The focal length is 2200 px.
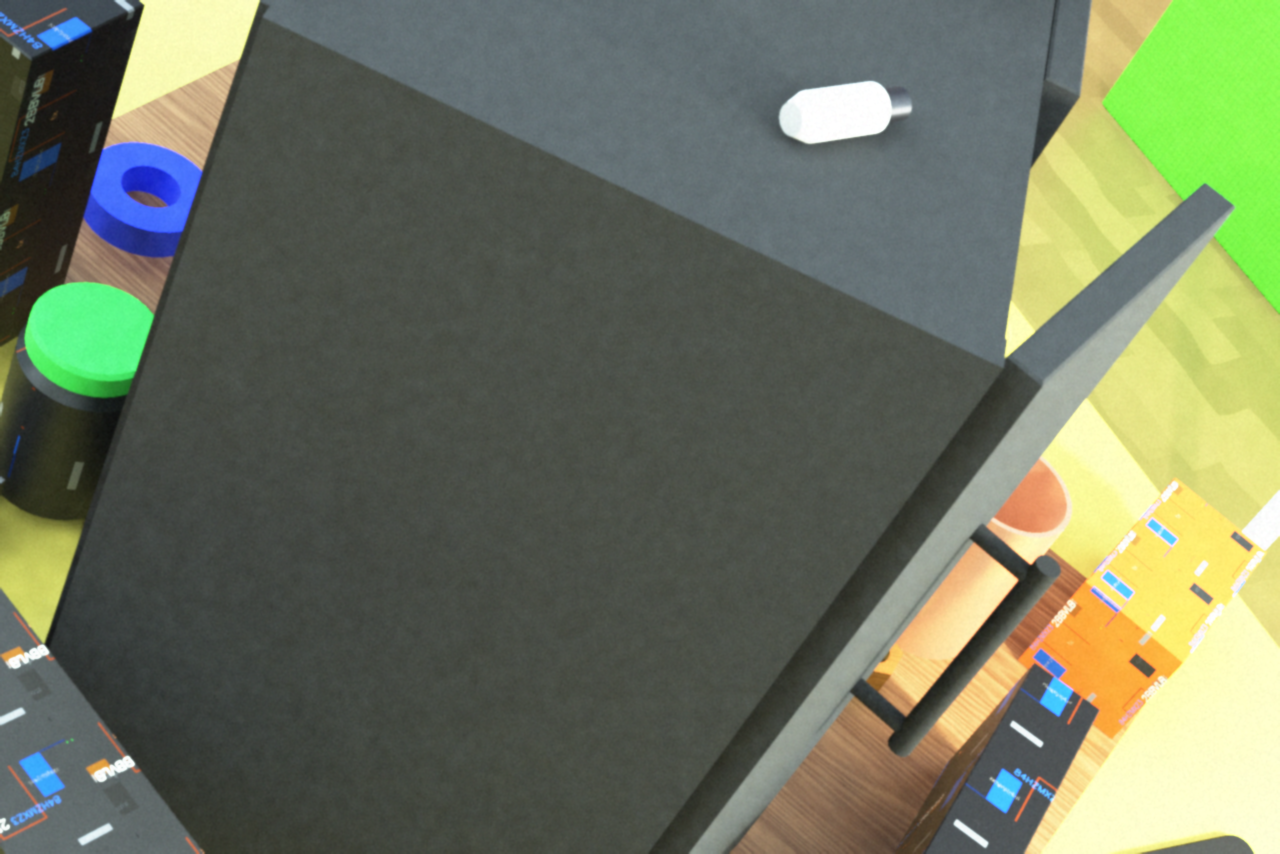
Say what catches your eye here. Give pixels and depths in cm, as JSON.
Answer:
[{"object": "jar", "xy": [67, 396], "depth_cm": 96.5}]

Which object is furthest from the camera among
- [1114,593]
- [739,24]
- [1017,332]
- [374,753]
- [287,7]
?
[1017,332]

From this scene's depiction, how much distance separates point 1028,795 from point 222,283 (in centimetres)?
49.9

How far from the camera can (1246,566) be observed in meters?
1.224

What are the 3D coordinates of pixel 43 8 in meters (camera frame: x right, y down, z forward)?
(-0.257, -0.180, 0.947)

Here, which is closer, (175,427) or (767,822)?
(175,427)

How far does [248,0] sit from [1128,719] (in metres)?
0.669

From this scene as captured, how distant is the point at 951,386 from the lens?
2.162 feet

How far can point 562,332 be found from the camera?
2.224 ft

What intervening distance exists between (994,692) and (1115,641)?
0.071 meters

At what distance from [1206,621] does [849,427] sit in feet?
1.854

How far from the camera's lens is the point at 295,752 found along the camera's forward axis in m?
0.843

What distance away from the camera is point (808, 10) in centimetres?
74.1

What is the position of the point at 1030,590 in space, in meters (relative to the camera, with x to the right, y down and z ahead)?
(0.150, 0.063, 0.843)

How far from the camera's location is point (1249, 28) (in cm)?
265.9

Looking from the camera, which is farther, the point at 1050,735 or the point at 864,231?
the point at 1050,735

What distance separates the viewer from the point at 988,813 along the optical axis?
1.002 meters

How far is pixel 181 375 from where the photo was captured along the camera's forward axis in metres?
0.725
